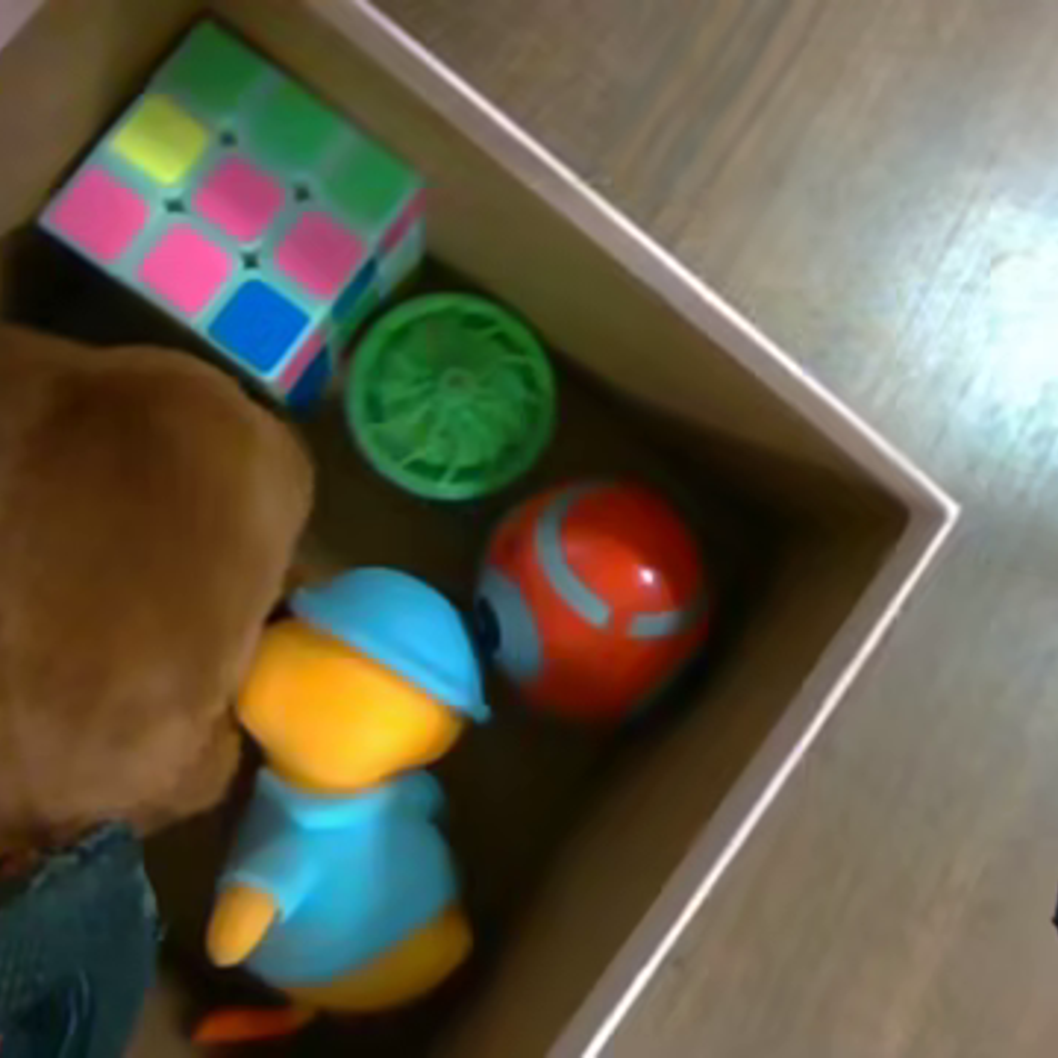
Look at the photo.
the green disc real width: 5.3 cm
straight-line distance the brown plush at (x=45, y=574) to the colourful cube at (x=233, y=201): 8.6 cm
shallower of the green disc and the brown plush: the brown plush
line length the red ball at (x=592, y=598) to the green disc at (x=451, y=395): 6.2 cm
